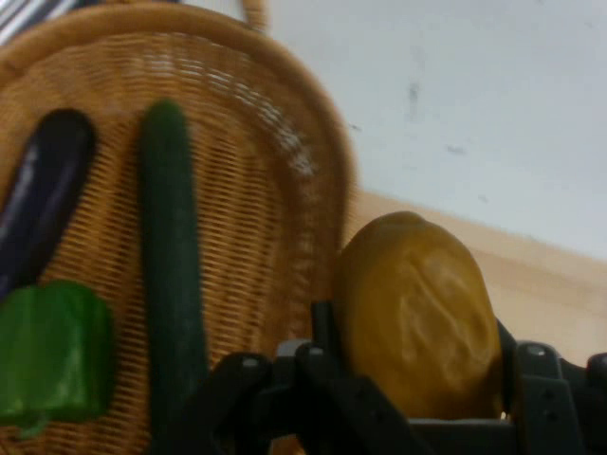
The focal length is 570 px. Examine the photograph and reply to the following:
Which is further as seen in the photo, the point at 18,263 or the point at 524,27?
the point at 524,27

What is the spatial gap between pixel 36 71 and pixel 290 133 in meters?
0.18

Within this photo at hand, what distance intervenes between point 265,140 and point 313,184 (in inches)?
2.21

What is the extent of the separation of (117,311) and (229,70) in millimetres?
192

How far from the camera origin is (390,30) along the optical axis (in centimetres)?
49.2

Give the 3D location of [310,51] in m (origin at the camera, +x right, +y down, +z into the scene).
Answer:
(0.005, -0.146, 0.477)

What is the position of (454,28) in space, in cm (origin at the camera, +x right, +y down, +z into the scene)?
(13.0, -17.1, 49.8)

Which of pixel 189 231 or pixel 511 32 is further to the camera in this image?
pixel 511 32

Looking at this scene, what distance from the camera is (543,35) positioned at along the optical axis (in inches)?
19.83

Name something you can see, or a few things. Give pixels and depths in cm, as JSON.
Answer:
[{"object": "round orange-yellow fruit", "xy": [417, 314], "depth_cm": 14.5}, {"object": "dark purple eggplant", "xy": [43, 194], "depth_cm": 38.1}]

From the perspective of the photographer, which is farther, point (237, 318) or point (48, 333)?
point (237, 318)

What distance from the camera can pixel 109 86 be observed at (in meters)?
0.43

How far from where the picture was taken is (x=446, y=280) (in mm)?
149

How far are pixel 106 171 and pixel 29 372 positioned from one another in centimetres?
15.9

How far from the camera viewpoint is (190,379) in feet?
1.10

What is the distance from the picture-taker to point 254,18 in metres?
0.40

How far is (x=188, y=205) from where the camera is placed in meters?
0.38

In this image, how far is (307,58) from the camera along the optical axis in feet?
1.56
